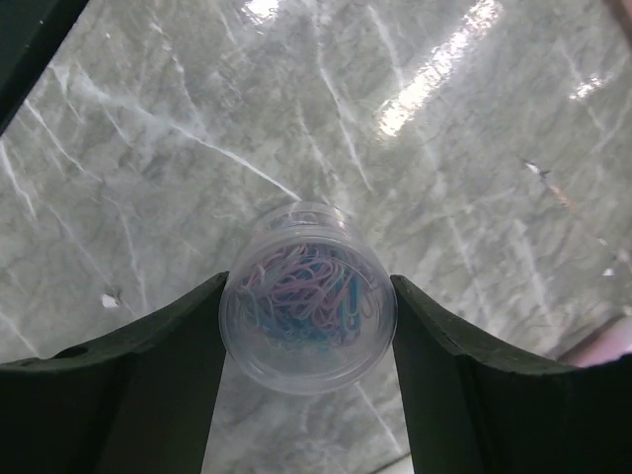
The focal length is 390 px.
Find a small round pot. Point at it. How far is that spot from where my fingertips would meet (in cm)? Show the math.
Where the fingertips would meet: pixel (309, 283), depth ≈ 14.9 cm
Small round pot: pixel (306, 317), depth ≈ 12.7 cm
Forward = object depth − fingertip depth = 12.7 − 14.9 = -2.2 cm
Right of the fingertips ≈ 0.0 cm
Down from the fingertips ≈ 0.9 cm
Total distance = √(forward² + right² + down²) = √((-2.2)² + 0.0² + 0.9²) = 2.4 cm
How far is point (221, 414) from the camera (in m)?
0.201
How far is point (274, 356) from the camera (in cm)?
12.9
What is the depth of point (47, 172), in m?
0.162
